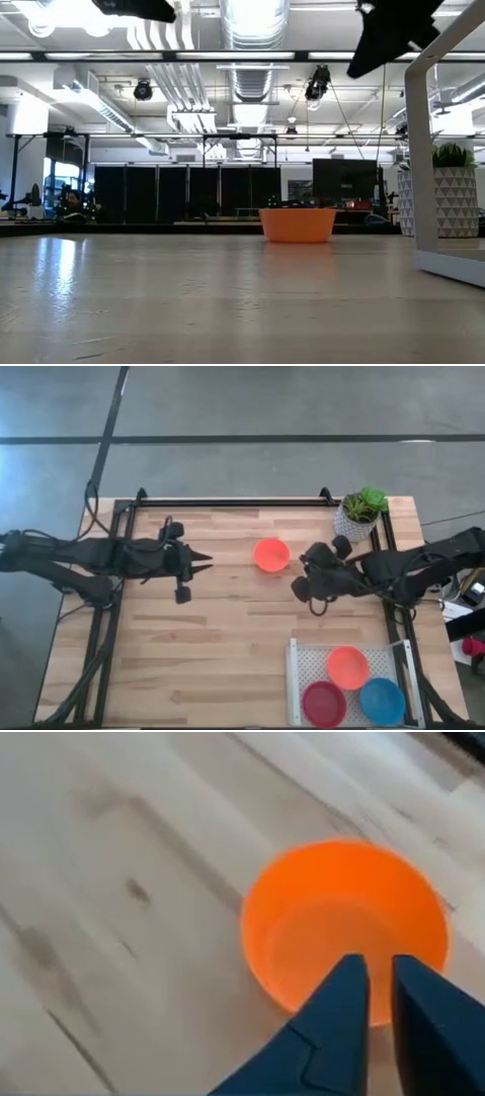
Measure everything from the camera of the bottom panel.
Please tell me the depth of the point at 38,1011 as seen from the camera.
That's 339 millimeters.
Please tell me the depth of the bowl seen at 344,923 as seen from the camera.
That's 358 millimeters.
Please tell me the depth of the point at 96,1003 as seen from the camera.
That's 340 millimeters.
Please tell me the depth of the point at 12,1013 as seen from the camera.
That's 339 millimeters.
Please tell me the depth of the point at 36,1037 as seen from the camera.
That's 332 millimeters.
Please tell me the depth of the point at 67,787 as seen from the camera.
That's 422 millimeters.
